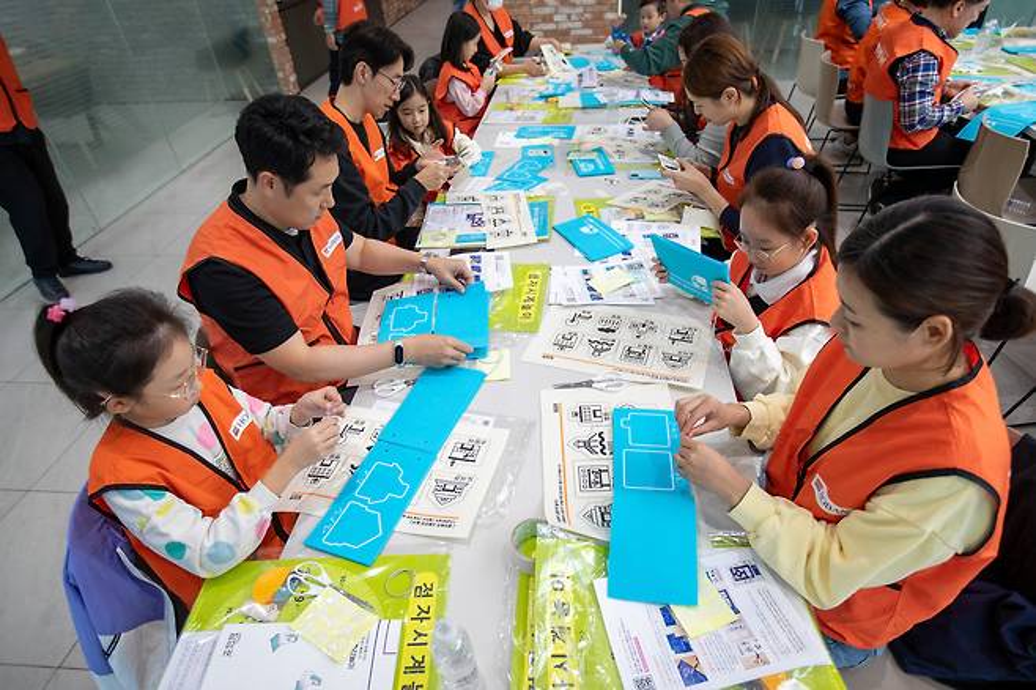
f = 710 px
### Depth of the cut blue foam piece at (395, 467) from the viewer? Use inches.
39.3

### Give me the depth of the eyeglasses at (188, 383). Use inches.
37.2

### Tell me the distance from the viewpoint to point (858, 281). Use inches.
31.7

### how far between the cut blue foam piece at (395, 467) and the eyeglasses at (188, 383)
Use inches.
11.7

### How far is point (133, 471) from where the picture was taken? Use inches.
34.6

### What's the depth to point (828, 537)? Use inches.
32.3

### What depth does the camera see point (810, 232) at? Use inches.
46.7

